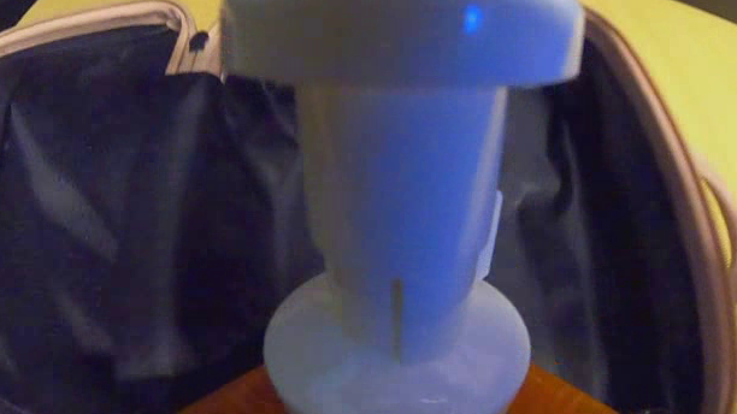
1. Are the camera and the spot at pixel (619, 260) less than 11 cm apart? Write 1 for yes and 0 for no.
0
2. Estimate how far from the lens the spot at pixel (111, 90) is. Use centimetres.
15.9 cm.
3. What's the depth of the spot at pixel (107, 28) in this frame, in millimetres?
166 mm.
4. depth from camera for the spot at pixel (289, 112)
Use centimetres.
19.8 cm.
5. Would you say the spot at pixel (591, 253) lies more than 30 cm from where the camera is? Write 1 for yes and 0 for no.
0
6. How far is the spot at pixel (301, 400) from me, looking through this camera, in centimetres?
7.2 cm.
